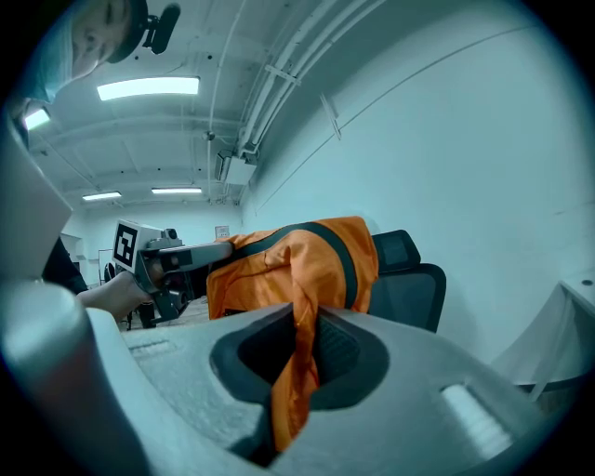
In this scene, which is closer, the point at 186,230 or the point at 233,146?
the point at 233,146

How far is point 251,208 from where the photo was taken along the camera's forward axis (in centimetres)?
363.3

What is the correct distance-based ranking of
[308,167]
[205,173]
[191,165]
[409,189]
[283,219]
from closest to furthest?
[409,189] < [308,167] < [283,219] < [191,165] < [205,173]

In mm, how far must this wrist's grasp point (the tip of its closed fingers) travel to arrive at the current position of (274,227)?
2422

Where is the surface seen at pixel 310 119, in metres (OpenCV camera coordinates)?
(0.143, -1.442, 1.481)

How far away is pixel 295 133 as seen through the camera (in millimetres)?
1780

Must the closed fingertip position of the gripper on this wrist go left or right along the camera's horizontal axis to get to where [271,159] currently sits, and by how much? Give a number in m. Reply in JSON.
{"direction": "left", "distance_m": 0.541}

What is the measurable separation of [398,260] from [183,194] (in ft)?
17.117

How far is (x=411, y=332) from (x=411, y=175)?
3.400 feet

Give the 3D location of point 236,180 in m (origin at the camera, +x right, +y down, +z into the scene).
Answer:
(-1.565, -1.313, 3.195)

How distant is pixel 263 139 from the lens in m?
2.696

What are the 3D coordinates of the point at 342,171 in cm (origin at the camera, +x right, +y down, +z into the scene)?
(39.4, -57.0, 119.5)

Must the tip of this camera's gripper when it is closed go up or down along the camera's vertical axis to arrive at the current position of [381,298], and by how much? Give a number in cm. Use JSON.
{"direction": "down", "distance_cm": 22.8}

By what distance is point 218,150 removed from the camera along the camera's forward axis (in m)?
2.528

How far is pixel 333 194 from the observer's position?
1.314 meters

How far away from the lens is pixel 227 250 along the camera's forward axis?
0.168 m

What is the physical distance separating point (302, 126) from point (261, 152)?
5.245 ft

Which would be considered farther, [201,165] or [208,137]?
[201,165]

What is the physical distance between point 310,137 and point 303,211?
0.941 m

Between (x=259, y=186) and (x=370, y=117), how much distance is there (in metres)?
2.614

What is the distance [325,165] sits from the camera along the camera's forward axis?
4.471ft

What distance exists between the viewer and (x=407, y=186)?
29.66 inches

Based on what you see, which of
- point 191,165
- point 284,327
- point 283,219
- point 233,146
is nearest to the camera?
point 284,327

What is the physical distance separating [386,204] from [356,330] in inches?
41.25

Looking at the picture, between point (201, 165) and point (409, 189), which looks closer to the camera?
point (409, 189)

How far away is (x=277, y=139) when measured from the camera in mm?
2232

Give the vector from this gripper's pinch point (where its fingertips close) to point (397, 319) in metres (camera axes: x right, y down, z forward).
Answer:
(0.405, 0.297, 0.344)
